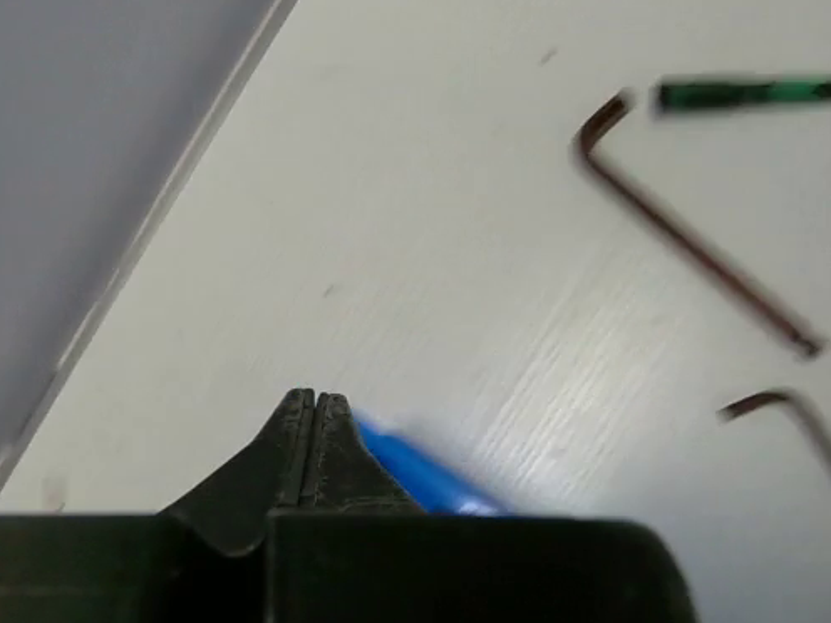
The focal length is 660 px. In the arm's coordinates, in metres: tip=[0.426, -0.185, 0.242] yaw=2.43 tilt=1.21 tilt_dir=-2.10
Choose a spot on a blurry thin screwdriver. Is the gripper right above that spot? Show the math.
Blurry thin screwdriver: pixel (756, 91)
Spot straight below the gripper: (522, 475)
Error right in the image ≈ 0.139 m
Error up in the image ≈ 0.199 m
Image right, in the arm's axes = (cos(yaw), sin(yaw)) = (cos(2.43), sin(2.43)) = (-0.757, 0.653)
Image up, in the arm's axes = (-sin(yaw), cos(yaw)) = (-0.653, -0.757)
Move = error right · image right + error up · image up = 0.139 · (-0.757, 0.653) + 0.199 · (-0.653, -0.757) = (-0.235, -0.060) m
Target = tip + move = (0.426, -0.185) + (-0.235, -0.060) = (0.191, -0.245) m
Length of the move = √((-0.235)² + (-0.060)²) = 0.243 m
Lined up (within 0.02 m)? 0.243 ≥ 0.02, so no
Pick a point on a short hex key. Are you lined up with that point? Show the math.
Short hex key: pixel (823, 446)
Spot straight below the gripper: (522, 475)
Error right in the image ≈ 0.138 m
Error up in the image ≈ 0.010 m
Image right, in the arm's axes = (cos(yaw), sin(yaw)) = (cos(2.43), sin(2.43)) = (-0.757, 0.653)
Image up, in the arm's axes = (-sin(yaw), cos(yaw)) = (-0.653, -0.757)
Move = error right · image right + error up · image up = 0.138 · (-0.757, 0.653) + 0.010 · (-0.653, -0.757) = (-0.111, 0.083) m
Target = tip + move = (0.426, -0.185) + (-0.111, 0.083) = (0.315, -0.102) m
Length of the move = √((-0.111)² + 0.083²) = 0.139 m
Lined up (within 0.02 m)? 0.139 ≥ 0.02, so no
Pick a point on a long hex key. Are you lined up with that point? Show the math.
Long hex key: pixel (701, 247)
Spot straight below the gripper: (522, 475)
Error right in the image ≈ 0.101 m
Error up in the image ≈ 0.115 m
Image right, in the arm's axes = (cos(yaw), sin(yaw)) = (cos(2.43), sin(2.43)) = (-0.757, 0.653)
Image up, in the arm's axes = (-sin(yaw), cos(yaw)) = (-0.653, -0.757)
Move = error right · image right + error up · image up = 0.101 · (-0.757, 0.653) + 0.115 · (-0.653, -0.757) = (-0.152, -0.021) m
Target = tip + move = (0.426, -0.185) + (-0.152, -0.021) = (0.274, -0.206) m
Length of the move = √((-0.152)² + (-0.021)²) = 0.153 m
Lined up (within 0.02 m)? 0.153 ≥ 0.02, so no
